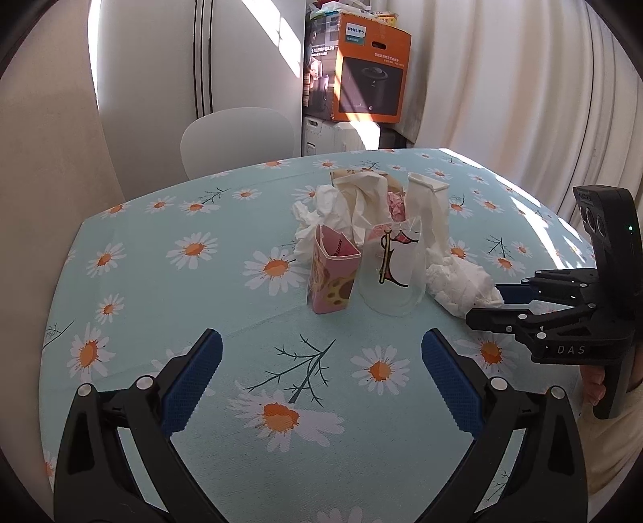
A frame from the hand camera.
Planning a pinch grasp: is the pink carton narrower than the 67 mm finger gap? Reply YES or NO.
Answer: YES.
Could you tell me how far apart the white chair seen at x=240, y=136 and the orange appliance box seen at x=373, y=72 really are (millimetres)?
Answer: 689 mm.
Roughly how far is the crumpled tissue wad seen at x=461, y=281 from the table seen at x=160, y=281 in the actual scene (millimetres)?
Answer: 273 mm.
What is the depth value of the crumpled tissue wad (millimetres)?
Answer: 177 mm.
